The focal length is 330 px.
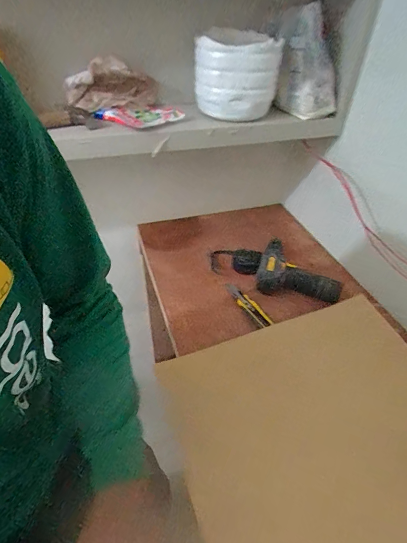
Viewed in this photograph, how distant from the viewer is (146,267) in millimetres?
863

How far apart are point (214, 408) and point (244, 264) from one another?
1.090 feet

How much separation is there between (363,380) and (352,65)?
21.34 inches

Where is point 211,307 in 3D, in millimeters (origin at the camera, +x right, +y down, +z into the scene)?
(17, 80, 728)

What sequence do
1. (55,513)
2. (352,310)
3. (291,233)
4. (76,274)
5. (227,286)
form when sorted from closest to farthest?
(76,274), (55,513), (352,310), (227,286), (291,233)

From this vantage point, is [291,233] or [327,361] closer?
[327,361]

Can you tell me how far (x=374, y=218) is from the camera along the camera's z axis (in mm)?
705

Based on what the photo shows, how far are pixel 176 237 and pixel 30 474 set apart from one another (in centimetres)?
64.7

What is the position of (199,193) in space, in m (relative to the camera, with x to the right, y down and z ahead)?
(-0.012, -0.218, 0.927)

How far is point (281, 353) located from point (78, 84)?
67.1 centimetres

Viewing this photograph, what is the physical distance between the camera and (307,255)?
2.939ft

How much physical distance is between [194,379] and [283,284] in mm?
296

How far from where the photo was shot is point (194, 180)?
909 mm

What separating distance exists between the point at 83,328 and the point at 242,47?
0.57 meters

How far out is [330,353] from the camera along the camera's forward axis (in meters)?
0.65

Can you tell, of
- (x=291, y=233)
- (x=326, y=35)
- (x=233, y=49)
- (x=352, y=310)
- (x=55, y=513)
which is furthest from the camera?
(x=291, y=233)

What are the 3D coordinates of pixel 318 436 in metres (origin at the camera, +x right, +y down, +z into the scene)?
(0.214, 0.308, 0.616)

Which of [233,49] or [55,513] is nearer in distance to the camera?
[55,513]

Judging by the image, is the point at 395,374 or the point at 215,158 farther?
the point at 215,158

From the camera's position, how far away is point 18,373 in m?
0.34

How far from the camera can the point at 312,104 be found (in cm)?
69.3

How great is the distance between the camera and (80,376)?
15.66 inches

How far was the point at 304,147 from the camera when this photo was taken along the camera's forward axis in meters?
0.68
